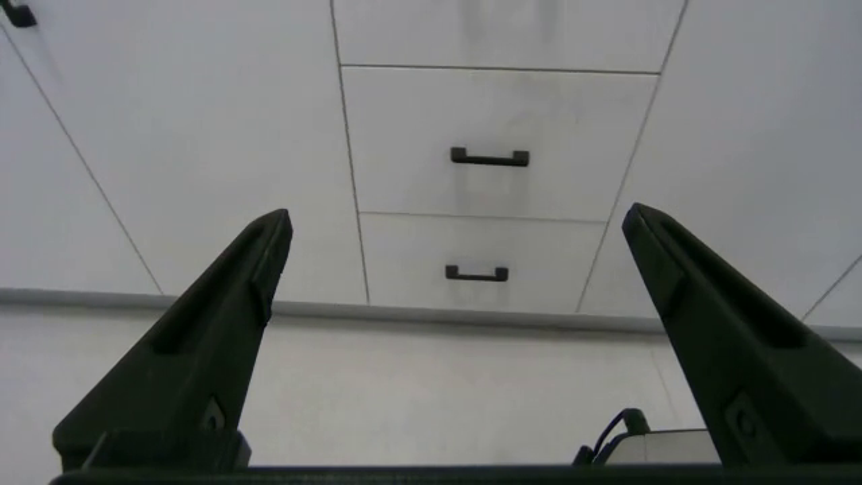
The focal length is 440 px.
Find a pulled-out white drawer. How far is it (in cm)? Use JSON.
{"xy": [536, 34], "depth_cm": 48.4}
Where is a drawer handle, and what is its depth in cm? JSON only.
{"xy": [519, 160], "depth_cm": 56.7}
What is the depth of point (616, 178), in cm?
59.8
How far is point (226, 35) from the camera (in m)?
0.498
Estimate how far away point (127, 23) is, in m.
0.496
